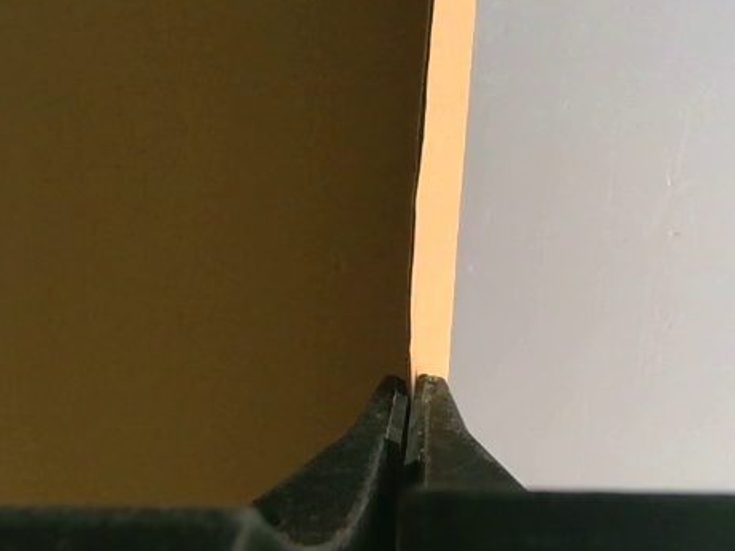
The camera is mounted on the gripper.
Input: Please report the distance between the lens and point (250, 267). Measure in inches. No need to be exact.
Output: About 8 in.
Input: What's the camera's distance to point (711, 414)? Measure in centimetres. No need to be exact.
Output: About 56 cm.
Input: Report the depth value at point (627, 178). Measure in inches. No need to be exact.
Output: About 21 in.
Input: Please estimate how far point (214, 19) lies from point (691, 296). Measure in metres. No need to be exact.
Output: About 0.47 m.
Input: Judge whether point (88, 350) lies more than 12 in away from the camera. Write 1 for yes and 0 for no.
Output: 0
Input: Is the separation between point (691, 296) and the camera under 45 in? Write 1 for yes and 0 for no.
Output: 1
